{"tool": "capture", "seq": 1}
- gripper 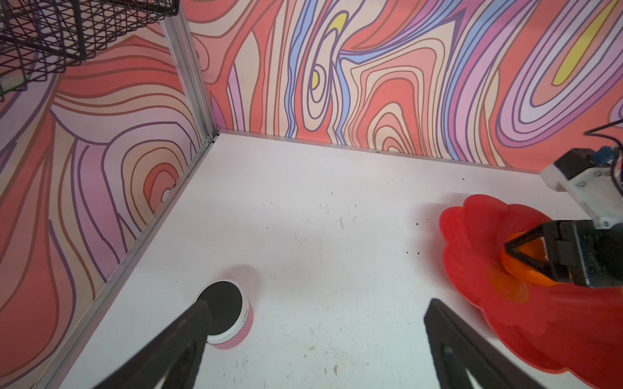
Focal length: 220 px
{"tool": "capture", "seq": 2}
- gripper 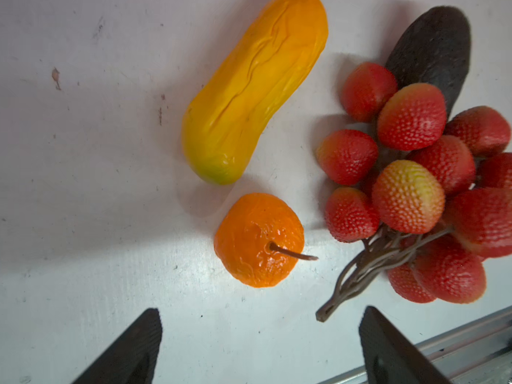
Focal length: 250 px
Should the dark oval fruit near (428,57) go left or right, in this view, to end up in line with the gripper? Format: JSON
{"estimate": "left"}
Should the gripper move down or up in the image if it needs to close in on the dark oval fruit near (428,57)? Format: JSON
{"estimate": "up"}
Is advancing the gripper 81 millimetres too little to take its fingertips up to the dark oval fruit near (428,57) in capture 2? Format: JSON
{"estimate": true}
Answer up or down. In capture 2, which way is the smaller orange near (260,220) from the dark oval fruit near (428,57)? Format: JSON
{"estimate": "down"}
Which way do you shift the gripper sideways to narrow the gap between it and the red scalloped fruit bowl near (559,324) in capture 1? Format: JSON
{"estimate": "right"}
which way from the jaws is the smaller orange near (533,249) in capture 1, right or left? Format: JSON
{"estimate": "right"}
